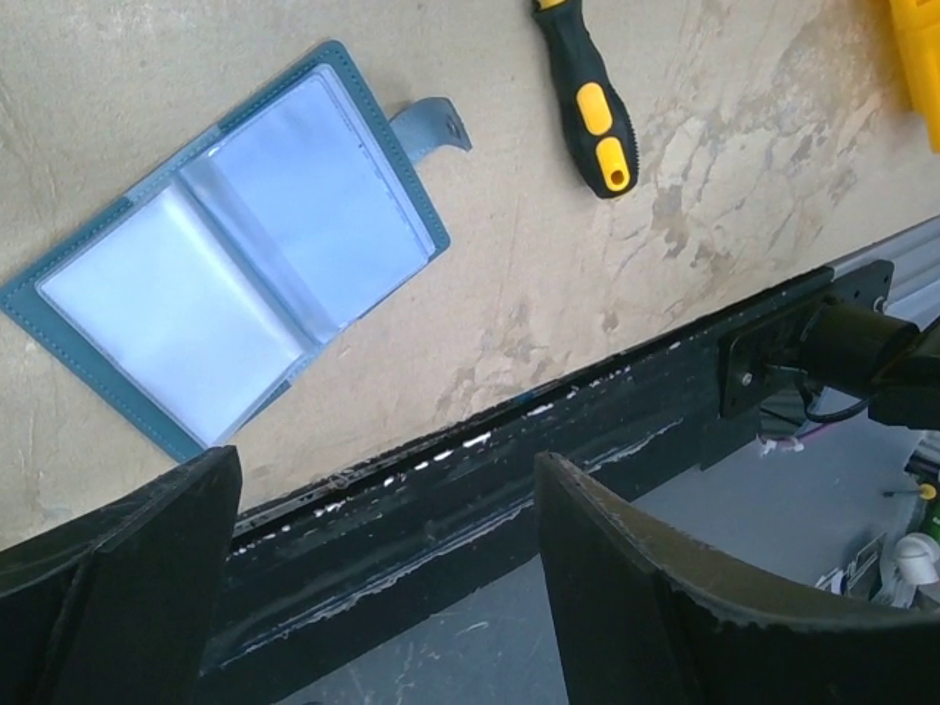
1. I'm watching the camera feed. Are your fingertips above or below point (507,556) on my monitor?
Above.
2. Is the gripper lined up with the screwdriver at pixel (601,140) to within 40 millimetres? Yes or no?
No.
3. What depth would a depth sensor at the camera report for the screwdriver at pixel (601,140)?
About 296 millimetres.
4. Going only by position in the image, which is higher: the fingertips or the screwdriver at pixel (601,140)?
The screwdriver at pixel (601,140).
